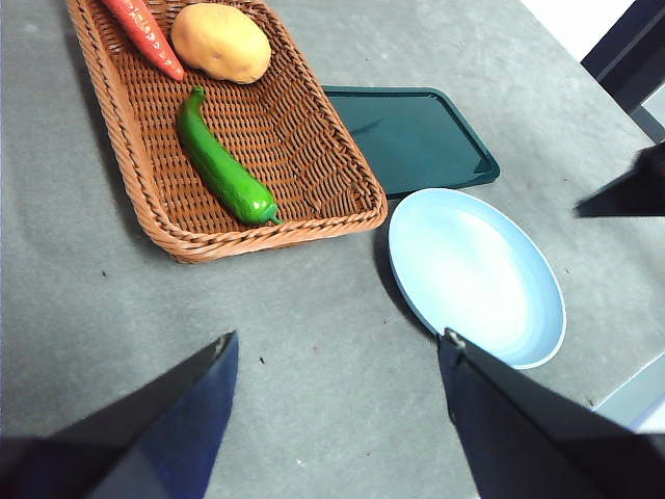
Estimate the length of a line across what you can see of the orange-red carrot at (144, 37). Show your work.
True size ≈ 2.6 cm
Edge pixels: (135, 45), (159, 27)
Apparent size = √((159 − 135)² + (45 − 27)²) = 30 px
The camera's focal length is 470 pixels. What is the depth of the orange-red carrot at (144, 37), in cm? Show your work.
Distance from the camera = focal length × true size / apparent size = 470 × 2.6 / 30 = 40.7 cm
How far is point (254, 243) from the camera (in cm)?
30.9
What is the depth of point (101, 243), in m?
0.33
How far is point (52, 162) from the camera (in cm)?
35.2
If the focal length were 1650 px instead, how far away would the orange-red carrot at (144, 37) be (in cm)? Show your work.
Distance from the camera = focal length × true size / apparent size = 1650 × 2.6 / 30 = 143.0 cm
